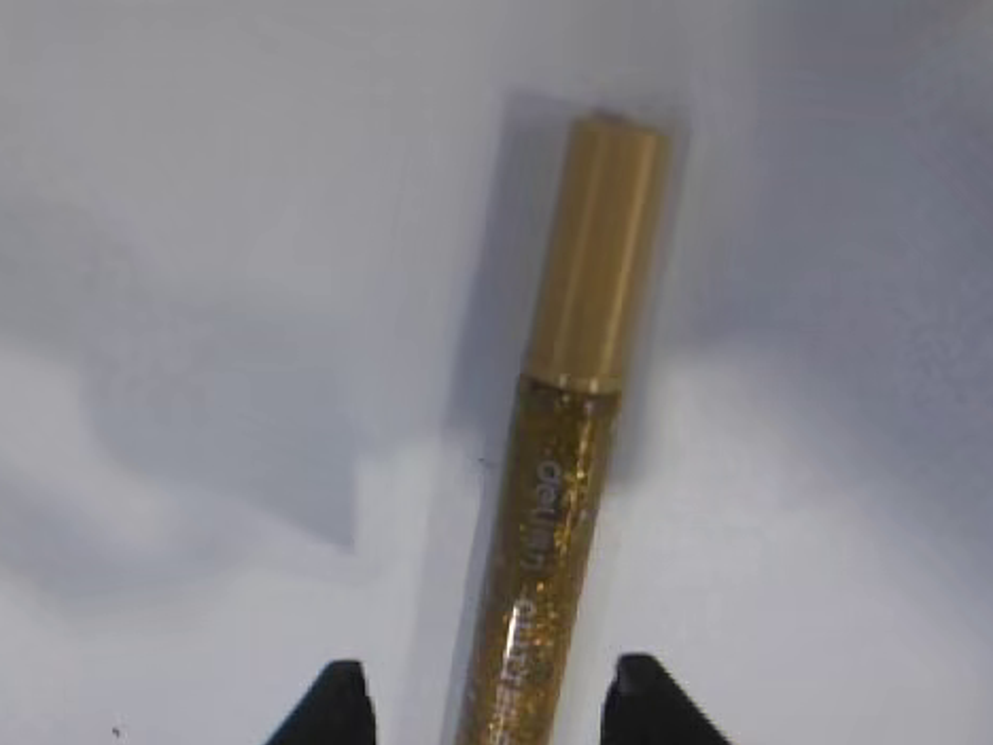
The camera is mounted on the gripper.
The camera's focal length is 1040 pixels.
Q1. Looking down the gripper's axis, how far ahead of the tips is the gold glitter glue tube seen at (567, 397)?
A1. 28 mm.

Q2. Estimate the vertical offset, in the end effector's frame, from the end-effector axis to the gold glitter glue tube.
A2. Up 26 mm.

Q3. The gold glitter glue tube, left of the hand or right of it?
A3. Right.

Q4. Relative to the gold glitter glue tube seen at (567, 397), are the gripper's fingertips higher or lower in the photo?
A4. Lower.

